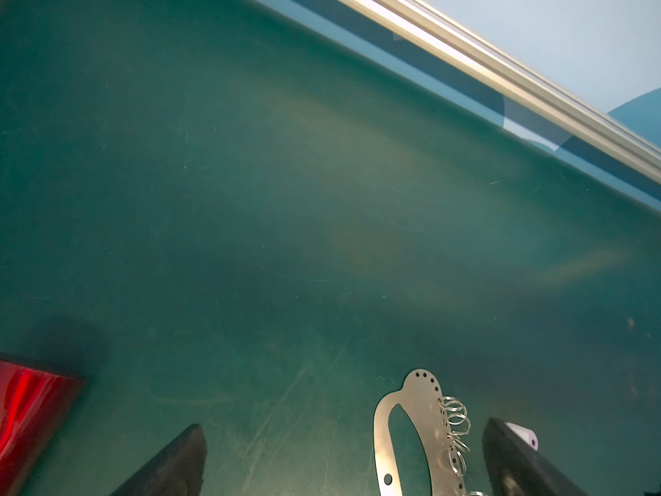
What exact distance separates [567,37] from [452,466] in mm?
507

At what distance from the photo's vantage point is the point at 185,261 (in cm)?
24.1

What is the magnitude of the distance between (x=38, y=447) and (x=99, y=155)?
0.676ft

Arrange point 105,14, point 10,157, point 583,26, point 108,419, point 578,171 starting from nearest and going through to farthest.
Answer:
point 108,419
point 10,157
point 105,14
point 583,26
point 578,171

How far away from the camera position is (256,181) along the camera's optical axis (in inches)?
11.54

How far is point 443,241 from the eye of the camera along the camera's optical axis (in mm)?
343

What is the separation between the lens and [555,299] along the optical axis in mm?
368

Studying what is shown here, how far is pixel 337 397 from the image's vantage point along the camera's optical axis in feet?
0.766

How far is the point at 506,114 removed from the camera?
0.468m

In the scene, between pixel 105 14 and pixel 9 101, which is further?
pixel 105 14

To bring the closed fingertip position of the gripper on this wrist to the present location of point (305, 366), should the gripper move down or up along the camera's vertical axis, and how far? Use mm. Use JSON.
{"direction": "down", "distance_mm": 37}

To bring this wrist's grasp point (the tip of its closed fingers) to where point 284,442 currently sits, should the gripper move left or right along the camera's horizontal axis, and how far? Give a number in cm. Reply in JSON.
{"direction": "left", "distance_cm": 3.9}

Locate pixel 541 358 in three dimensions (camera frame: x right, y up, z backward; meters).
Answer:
(0.261, -0.127, -0.321)

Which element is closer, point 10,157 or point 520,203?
point 10,157

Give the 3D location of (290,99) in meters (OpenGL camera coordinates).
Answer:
(-0.047, 0.163, -0.351)

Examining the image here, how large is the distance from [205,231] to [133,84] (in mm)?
158

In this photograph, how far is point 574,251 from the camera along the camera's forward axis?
1.390ft

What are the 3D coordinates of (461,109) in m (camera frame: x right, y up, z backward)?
(0.213, 0.206, -0.463)

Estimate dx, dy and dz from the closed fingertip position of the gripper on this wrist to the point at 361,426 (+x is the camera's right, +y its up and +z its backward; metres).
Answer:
(0.024, -0.086, -0.141)

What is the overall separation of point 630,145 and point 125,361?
696mm

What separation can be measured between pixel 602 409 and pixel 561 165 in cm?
38.5

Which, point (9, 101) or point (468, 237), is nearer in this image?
point (9, 101)

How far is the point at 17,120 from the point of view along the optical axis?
24.7 cm

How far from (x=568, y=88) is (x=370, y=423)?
523mm

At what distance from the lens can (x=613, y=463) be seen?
295 millimetres

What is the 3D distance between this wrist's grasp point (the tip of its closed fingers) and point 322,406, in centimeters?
15.4

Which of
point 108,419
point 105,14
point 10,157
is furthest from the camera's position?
point 105,14
